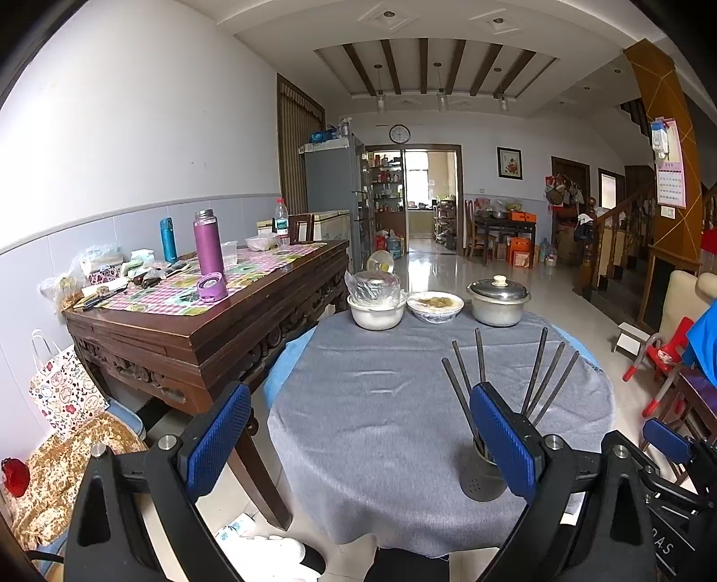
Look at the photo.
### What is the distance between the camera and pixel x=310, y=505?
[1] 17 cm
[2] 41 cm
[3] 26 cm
[2]

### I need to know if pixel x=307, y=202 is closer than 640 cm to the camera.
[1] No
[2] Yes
[2]

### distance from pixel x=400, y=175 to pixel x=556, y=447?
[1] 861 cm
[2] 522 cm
[2]

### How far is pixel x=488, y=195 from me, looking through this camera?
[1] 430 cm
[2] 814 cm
[1]

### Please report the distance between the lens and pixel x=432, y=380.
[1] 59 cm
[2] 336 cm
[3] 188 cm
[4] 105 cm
[1]

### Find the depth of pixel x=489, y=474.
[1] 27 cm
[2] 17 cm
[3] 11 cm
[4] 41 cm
[1]

